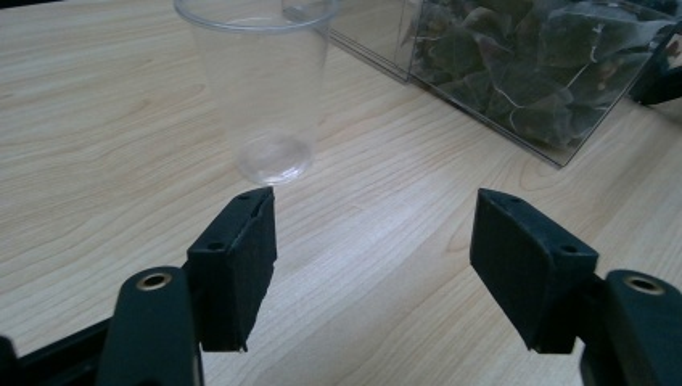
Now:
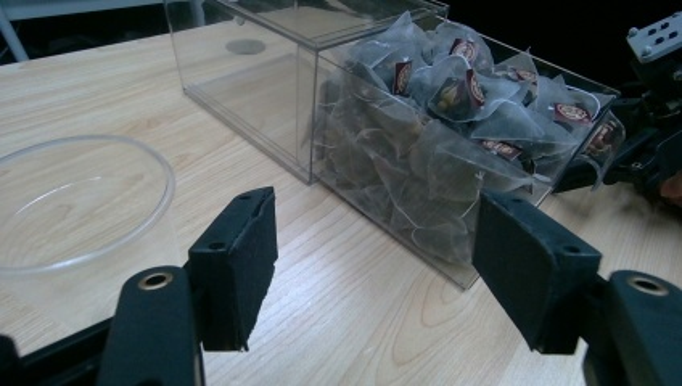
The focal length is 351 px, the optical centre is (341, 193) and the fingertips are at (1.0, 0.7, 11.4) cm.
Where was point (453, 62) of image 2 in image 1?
out of view
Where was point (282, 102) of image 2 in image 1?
out of view
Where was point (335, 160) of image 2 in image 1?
[436, 54]
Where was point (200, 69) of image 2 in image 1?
out of view
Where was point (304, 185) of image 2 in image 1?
[400, 85]
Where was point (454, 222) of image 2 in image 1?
[559, 94]
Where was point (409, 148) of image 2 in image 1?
[520, 20]
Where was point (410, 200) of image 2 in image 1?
[514, 78]
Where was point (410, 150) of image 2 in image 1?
[521, 22]
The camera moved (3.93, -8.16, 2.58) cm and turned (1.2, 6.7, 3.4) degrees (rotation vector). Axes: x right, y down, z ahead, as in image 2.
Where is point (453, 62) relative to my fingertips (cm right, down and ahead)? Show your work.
Same point in image 1: out of view, so can't triangulate
Estimated depth ≈ 18.8 cm
Right of the camera = (x − centre x) × depth ÷ focal length = (453 − 341) × 18.8 ÷ 351 = 6.0 cm
Down from the camera = (y − centre y) × depth ÷ focal length = (62 − 193) × 18.8 ÷ 351 = -7.0 cm
From the fingertips = (right, down, depth) − fingertips = (6.0, -7.0, 18.8) − (1.0, 0.7, 11.4) = (5.0, -7.7, 7.4) cm
Between the fingers? no
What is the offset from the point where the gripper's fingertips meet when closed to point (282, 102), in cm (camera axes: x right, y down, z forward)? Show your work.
Same point in image 1: out of view, so can't triangulate
Estimated depth ≈ 24.7 cm
Right of the camera = (x − centre x) × depth ÷ focal length = (282 − 341) × 24.7 ÷ 351 = -4.2 cm
Down from the camera = (y − centre y) × depth ÷ focal length = (102 − 193) × 24.7 ÷ 351 = -6.4 cm
From the fingertips = (right, down, depth) − fingertips = (-4.2, -6.4, 24.7) − (1.0, 0.7, 11.4) = (-5.2, -7.1, 13.3) cm
Between the fingers? no
